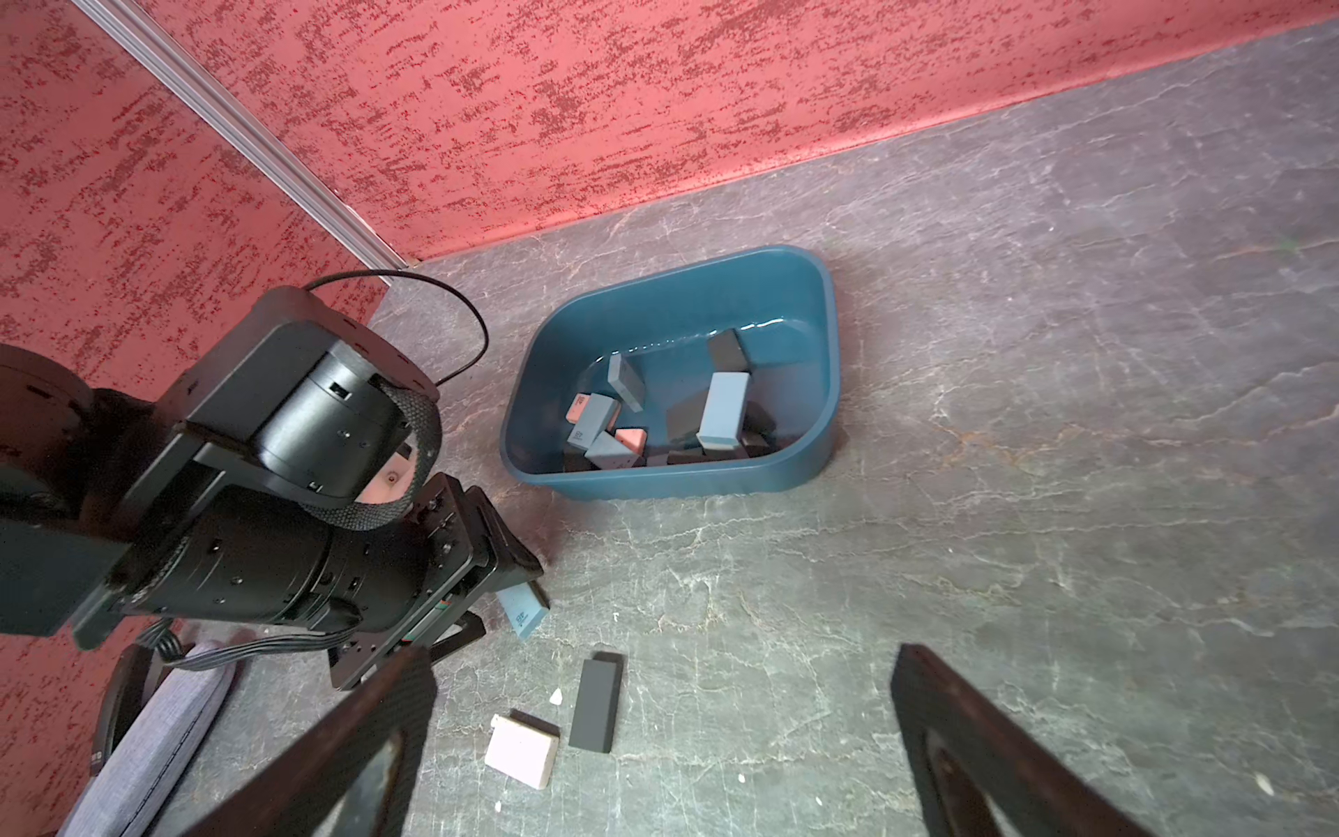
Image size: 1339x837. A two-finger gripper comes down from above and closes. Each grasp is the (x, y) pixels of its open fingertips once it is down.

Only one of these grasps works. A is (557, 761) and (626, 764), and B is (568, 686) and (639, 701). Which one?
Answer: B

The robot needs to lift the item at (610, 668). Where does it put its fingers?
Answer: [[568, 700], [633, 710]]

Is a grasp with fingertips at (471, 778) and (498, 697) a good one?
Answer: No

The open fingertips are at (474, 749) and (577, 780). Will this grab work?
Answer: Yes

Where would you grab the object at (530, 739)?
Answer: [[511, 798], [539, 705]]

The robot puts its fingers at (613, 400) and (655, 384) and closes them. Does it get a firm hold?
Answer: Yes

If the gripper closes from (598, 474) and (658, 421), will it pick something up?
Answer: No

